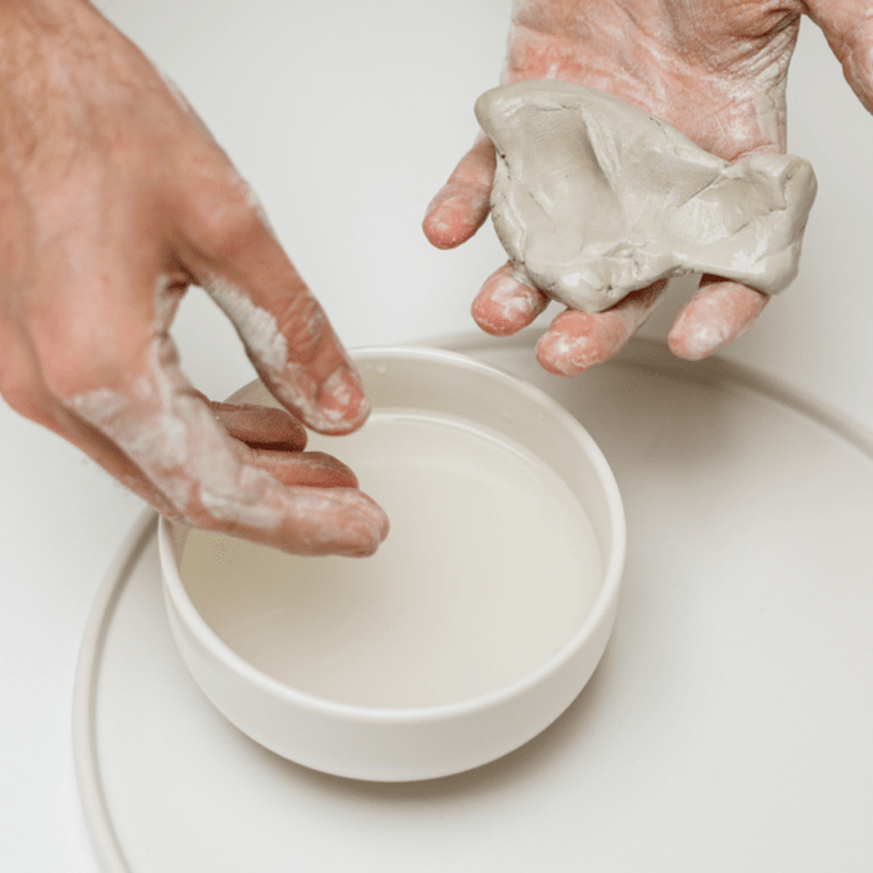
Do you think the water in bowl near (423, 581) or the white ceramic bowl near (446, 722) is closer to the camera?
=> The white ceramic bowl
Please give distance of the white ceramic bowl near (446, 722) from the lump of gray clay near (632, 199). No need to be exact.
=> 0.19m
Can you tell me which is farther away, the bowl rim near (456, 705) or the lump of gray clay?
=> The lump of gray clay
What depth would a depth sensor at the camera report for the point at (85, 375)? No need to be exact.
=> 0.40m
